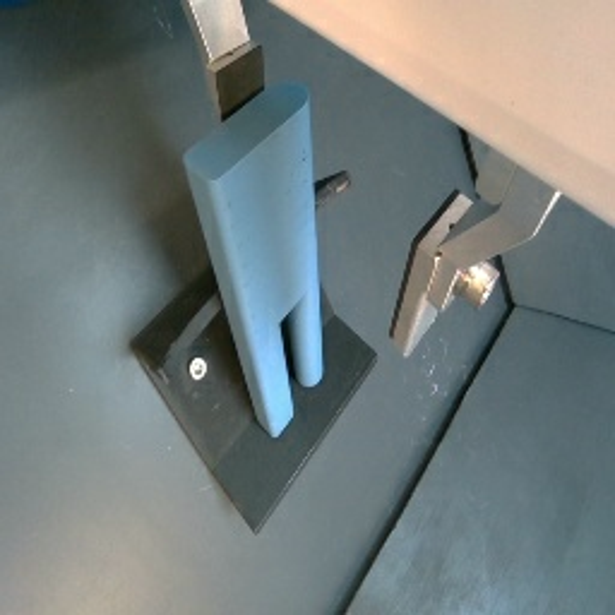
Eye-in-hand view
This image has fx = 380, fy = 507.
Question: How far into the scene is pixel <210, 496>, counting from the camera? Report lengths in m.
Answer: About 0.239 meters

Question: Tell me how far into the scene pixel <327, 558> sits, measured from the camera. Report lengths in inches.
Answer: About 11.5 inches

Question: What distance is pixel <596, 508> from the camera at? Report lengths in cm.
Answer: About 33.1 centimeters

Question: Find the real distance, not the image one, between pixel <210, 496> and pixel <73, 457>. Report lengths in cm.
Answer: About 8.1 centimeters

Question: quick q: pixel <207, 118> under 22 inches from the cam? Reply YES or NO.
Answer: YES

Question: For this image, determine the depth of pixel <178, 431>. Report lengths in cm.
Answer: About 22.7 centimeters

